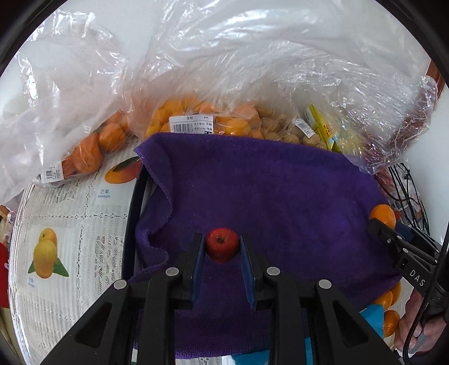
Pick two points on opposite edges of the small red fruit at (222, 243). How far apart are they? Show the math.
True span ≈ 2.5 cm
Edge pixels: (222, 227), (222, 263)
Span in pixels = 263 − 227 = 36 px
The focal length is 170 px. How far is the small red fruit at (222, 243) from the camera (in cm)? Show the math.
Depth = focal length × true span ÷ span in pixels = 170 × 2.5 ÷ 36 = 11.8 cm
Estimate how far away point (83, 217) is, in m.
0.148
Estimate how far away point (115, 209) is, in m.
0.161
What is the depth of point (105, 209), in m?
0.158
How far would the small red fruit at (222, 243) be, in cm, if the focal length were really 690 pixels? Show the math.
Depth = focal length × true span ÷ span in pixels = 690 × 2.5 ÷ 36 = 47.9 cm
